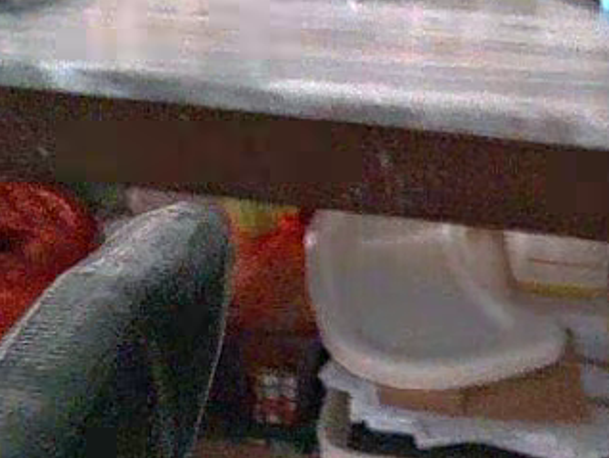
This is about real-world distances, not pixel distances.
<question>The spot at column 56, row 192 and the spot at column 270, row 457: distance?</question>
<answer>51.9 cm.</answer>
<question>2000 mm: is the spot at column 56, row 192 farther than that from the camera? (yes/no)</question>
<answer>No.</answer>
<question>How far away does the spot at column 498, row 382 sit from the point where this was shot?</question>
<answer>91.9 cm.</answer>
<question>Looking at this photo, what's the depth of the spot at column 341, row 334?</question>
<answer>95.8 cm.</answer>
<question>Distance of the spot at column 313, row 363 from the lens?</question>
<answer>113.8 cm.</answer>
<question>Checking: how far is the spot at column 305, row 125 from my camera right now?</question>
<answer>50.3 cm.</answer>
